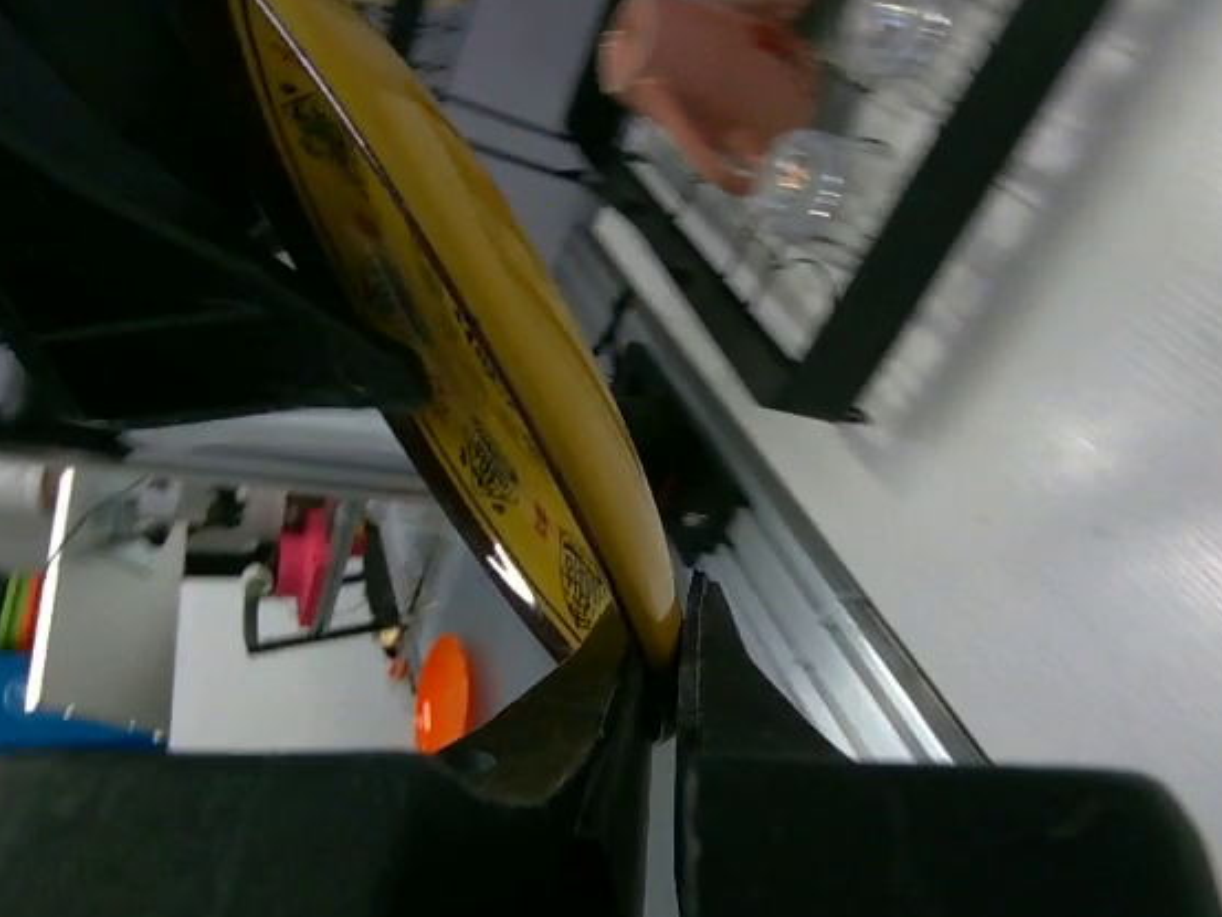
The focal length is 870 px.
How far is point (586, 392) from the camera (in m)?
0.107
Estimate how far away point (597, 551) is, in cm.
11.0
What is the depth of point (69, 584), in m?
0.876
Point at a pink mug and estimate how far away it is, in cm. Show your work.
Location: (723, 76)
Edge pixels: (660, 124), (753, 18)
Size in the image = √((753 − 660)² + (124 − 18)²) = 141 px
True size ≈ 8.0 cm
Depth = focal length × true size ÷ size in the image = 870 × 8.0 ÷ 141 = 49.4 cm
